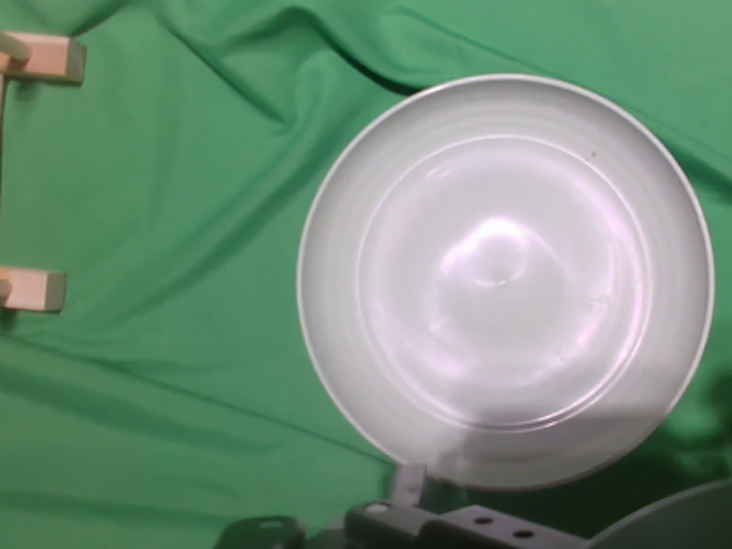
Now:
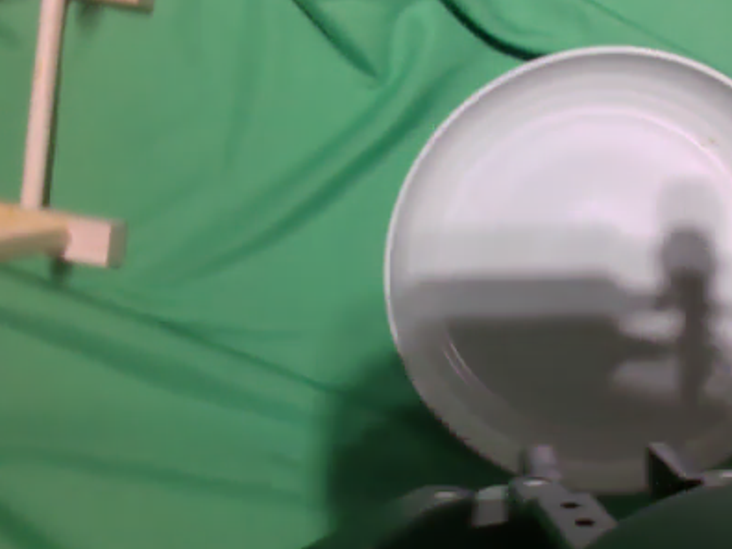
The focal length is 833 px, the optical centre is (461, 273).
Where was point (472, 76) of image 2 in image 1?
[367, 115]
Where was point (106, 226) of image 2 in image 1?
[44, 274]
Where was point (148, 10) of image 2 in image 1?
[79, 83]
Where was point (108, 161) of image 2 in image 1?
[46, 219]
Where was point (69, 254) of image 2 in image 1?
[10, 301]
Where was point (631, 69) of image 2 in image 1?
[509, 96]
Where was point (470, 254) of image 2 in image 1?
[380, 277]
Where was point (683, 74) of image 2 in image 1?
[555, 97]
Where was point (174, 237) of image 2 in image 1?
[109, 283]
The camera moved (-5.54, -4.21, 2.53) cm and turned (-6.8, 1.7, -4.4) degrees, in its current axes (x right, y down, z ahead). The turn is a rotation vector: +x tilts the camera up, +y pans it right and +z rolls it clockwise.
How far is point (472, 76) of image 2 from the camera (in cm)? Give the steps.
Match in image 1: (367, 115)
Lens distortion: small
With the camera's turn undone = (367, 115) rotated by (6.8, -1.7, 4.4) degrees = (355, 1)
Parallax in x = 355 − 472 = -117 px
Pixels from centre = 355 − 461 = -106 px
Depth = (focal length × move right − pixels from centre × move ahead) ÷ parallax = (833 × (-5.54) − (-106) × 2.53) ÷ (-117) = (-4614.82 − (-268.18)) ÷ (-117) = -4346.64 ÷ (-117) = 37.2 cm
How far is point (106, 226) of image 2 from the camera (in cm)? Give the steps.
Match in image 1: (44, 274)
Lens distortion: small
With the camera's turn undone = (44, 274) rotated by (6.8, -1.7, 4.4) degrees = (14, 140)
Parallax in x = 14 − 106 = -92 px
Pixels from centre = 14 − 461 = -447 px
Depth = (focal length × move right − pixels from centre × move ahead) ÷ parallax = (833 × (-5.54) − (-447) × 2.53) ÷ (-92) = (-4614.82 − (-1130.91)) ÷ (-92) = -3483.91 ÷ (-92) = 37.9 cm
